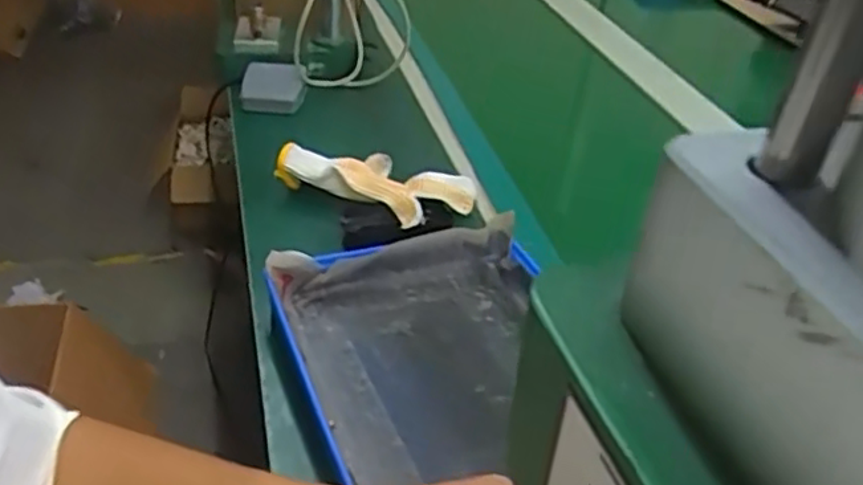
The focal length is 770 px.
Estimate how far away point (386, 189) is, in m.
0.791
